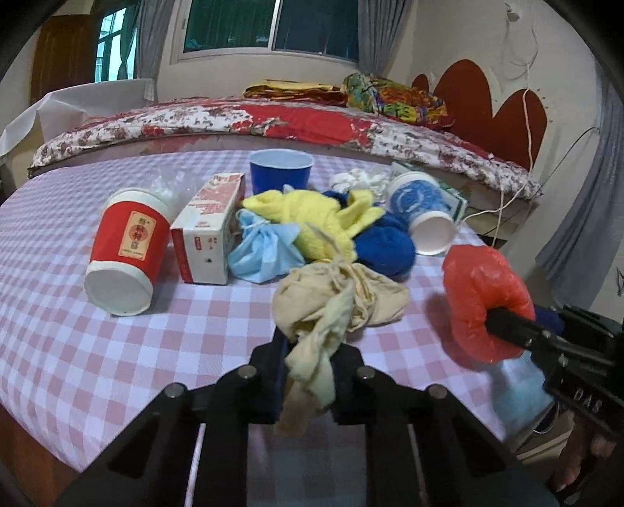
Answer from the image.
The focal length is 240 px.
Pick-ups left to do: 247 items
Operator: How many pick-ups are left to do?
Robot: There are 247 items left to pick up.
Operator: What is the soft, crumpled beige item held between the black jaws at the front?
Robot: A piece of cloth
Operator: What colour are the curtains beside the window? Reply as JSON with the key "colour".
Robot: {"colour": "grey"}
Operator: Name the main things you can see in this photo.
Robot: Cups, cloths, a box, a red bag, a checked tablecloth, a bed, curtains, black grippers
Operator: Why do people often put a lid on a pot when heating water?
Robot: A lid traps heat and steam, so the water boils faster.
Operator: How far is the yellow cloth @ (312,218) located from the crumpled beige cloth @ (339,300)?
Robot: That's roughly 8.5 cm.
